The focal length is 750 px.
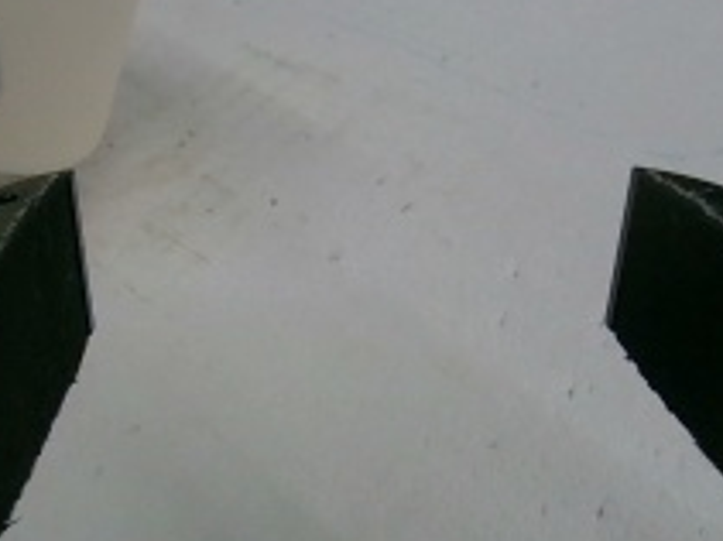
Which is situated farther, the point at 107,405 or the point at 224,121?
the point at 224,121

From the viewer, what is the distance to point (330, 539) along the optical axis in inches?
7.01

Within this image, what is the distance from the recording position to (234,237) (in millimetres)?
239

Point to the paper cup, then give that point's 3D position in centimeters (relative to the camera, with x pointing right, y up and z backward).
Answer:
[18, 1], at (-9.0, 7.1, -18.7)

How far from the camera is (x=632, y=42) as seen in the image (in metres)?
0.32

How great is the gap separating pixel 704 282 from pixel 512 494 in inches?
4.26

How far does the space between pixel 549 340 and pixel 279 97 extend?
140 mm

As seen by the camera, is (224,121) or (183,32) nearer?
(224,121)

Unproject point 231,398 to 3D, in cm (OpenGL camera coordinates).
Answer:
(-3.6, -3.5, -20.1)

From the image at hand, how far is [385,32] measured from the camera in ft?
1.05

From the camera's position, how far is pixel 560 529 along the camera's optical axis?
7.22 inches

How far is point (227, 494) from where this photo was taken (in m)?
0.18

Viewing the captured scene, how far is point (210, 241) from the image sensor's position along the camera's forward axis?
0.781 feet

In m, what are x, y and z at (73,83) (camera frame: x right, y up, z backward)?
(-0.086, 0.056, -0.215)

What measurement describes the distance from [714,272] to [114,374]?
16.0 cm

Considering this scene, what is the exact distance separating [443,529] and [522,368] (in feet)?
0.17

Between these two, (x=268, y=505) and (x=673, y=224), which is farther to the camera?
(x=268, y=505)

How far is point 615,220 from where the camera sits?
9.89 inches
